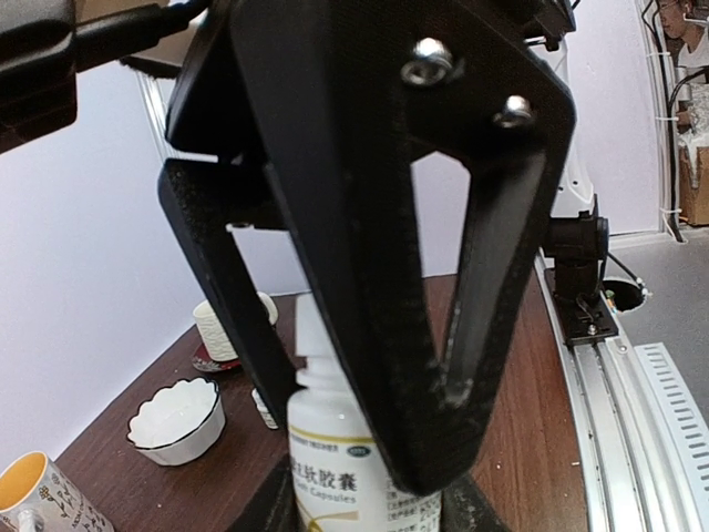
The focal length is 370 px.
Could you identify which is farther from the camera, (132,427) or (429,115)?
(132,427)

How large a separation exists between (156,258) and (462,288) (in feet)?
2.703

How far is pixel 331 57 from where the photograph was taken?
0.114 feet

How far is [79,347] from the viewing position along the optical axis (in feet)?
1.727

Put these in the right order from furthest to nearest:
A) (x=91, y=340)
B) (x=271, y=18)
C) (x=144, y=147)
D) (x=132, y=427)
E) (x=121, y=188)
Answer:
(x=144, y=147)
(x=121, y=188)
(x=91, y=340)
(x=132, y=427)
(x=271, y=18)

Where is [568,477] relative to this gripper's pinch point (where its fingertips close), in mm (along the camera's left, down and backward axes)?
(-167, 112, -153)

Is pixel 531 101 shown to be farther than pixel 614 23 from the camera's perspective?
No

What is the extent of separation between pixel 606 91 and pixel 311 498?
71.2 cm

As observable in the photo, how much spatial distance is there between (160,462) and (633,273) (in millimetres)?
708

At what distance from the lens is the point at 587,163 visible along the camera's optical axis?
22.30 inches

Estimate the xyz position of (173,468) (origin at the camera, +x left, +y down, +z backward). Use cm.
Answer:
(23.0, 23.0, -36.9)

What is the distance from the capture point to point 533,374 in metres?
0.372

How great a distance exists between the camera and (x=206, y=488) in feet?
1.096

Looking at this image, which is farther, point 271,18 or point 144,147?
point 144,147

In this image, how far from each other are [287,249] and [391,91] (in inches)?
31.50

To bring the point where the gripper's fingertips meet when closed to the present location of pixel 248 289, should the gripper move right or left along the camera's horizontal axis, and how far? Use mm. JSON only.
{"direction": "left", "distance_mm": 30}

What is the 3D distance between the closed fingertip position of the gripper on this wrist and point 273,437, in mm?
343

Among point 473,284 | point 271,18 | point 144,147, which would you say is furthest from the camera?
point 144,147

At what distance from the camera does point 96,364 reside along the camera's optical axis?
555 millimetres

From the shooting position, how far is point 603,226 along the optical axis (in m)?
0.376

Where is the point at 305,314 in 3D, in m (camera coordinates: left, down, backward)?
(0.012, 0.007, -0.073)

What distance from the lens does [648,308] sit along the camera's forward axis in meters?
0.392

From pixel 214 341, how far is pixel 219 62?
0.555 m

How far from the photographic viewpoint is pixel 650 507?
0.187m

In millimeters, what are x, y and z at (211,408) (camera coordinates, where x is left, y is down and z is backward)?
(197, 168, -432)

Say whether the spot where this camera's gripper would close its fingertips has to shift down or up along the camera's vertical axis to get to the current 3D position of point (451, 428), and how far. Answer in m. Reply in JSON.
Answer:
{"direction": "up", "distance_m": 0.029}

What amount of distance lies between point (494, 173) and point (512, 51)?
2.5cm
